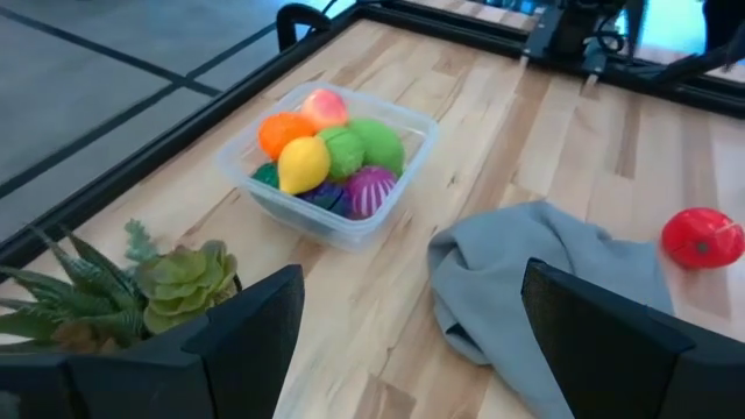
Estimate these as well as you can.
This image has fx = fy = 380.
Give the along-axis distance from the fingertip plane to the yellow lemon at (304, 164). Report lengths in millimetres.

219 millimetres from the fingertips.

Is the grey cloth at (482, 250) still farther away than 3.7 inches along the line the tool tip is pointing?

Yes.

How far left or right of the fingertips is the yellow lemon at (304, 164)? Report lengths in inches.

For the yellow lemon at (304, 164): 2.8 inches to the left.

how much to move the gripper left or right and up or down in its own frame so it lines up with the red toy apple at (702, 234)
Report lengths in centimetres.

Aligning the claw with the red toy apple at (702, 234) in gripper coordinates takes 28.5 centimetres to the right and 7.8 centimetres down.

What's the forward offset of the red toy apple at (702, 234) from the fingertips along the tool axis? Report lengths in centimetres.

About 21.6 centimetres.

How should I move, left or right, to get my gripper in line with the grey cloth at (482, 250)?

That's right.

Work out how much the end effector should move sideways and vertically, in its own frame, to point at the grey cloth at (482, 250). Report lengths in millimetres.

In gripper coordinates, pointing the fingers straight at the grey cloth at (482, 250) calls for a shift of 76 millimetres to the right and 79 millimetres down.

